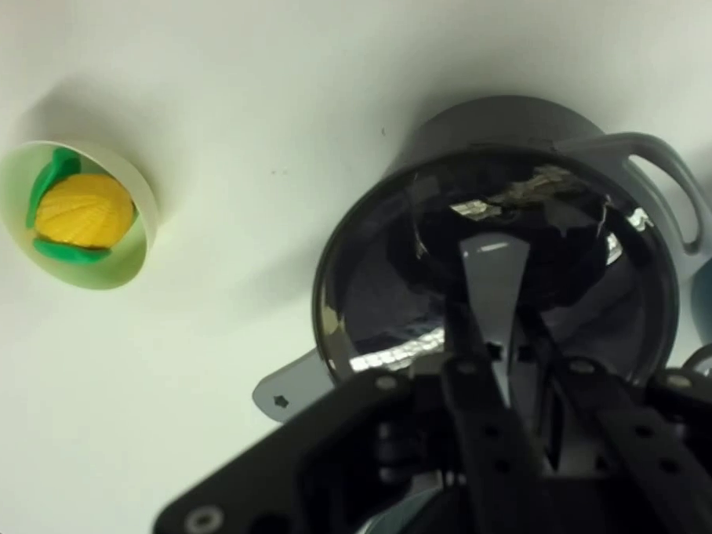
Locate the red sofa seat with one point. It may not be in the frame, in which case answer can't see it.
can't see it
Point to the lid. It may not be in the frame, in which case answer can't see it.
(386,253)
what depth is the pale cup at
Answer in mm. It may not be in the frame, in which case answer can't see it.
I'd say 280 millimeters.
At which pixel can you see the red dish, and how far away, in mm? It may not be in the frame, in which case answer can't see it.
can't see it
